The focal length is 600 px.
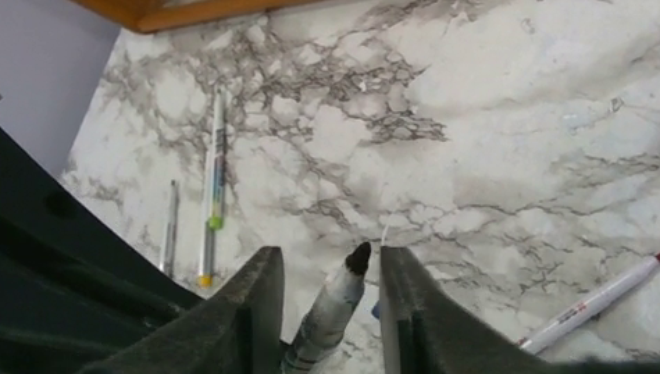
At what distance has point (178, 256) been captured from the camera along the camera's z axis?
0.539m

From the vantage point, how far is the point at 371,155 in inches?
16.25

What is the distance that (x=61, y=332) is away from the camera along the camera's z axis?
5.95 inches

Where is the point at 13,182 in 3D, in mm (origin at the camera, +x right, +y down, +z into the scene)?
(-84, -1, 164)

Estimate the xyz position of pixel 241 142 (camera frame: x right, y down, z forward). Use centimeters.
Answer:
(-7.6, -3.8, 52.3)

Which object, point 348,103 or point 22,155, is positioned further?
point 348,103

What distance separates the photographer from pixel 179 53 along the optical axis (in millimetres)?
644

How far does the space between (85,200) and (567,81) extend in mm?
562

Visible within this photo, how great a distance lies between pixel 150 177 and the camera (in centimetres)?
61.3

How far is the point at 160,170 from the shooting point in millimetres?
602

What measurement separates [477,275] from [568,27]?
150mm

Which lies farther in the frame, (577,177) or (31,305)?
(577,177)

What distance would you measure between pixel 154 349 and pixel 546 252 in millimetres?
262

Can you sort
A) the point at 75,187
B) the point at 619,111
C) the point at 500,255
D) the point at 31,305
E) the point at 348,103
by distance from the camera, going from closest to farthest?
the point at 31,305
the point at 619,111
the point at 500,255
the point at 348,103
the point at 75,187

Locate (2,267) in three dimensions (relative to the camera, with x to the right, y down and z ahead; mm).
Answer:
(-81, 20, 154)

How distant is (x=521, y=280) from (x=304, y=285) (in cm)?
16.2

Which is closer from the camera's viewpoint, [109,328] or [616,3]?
[109,328]

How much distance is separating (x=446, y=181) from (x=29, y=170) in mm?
248

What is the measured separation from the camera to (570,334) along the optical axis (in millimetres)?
287

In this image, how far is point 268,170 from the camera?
486 millimetres

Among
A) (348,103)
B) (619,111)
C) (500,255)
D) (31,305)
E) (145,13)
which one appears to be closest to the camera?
(31,305)

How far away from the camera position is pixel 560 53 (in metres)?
0.333

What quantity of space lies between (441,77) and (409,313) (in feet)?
1.024
